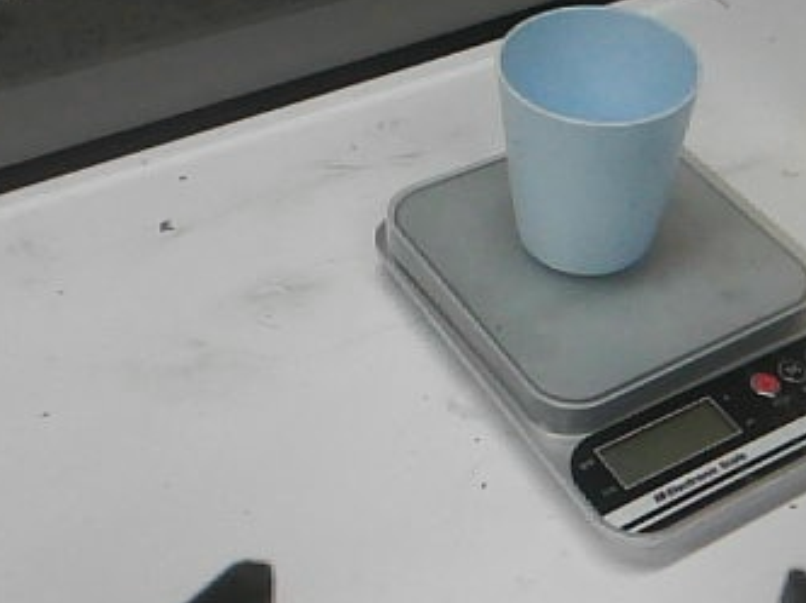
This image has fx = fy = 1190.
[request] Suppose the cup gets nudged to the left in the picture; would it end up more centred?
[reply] yes
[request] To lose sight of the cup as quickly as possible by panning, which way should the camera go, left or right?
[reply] left
